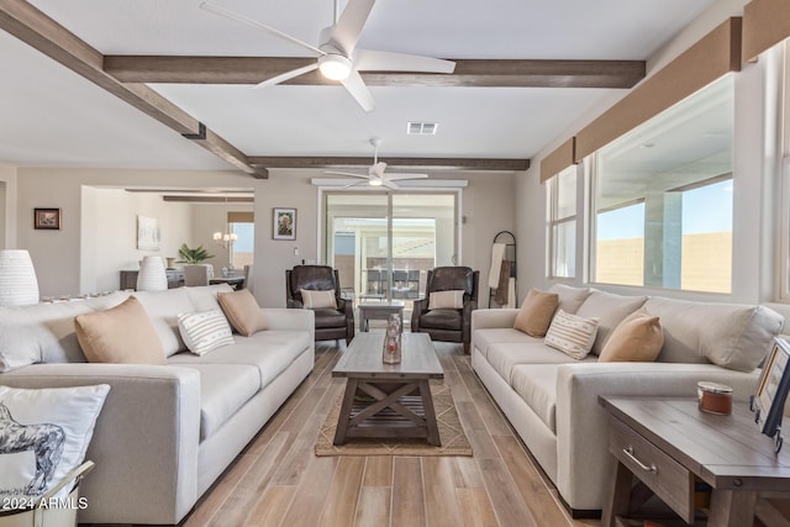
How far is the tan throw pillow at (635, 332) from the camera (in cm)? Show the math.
Opposite edges: (603, 346), (662, 346)
Actual span: about 29.4 cm
Apparent span = 662 - 603 = 59 px
Focal length: about 400 px
Depth = focal length * actual span / apparent span = 400 * 29.4 / 59 = 199.3 cm
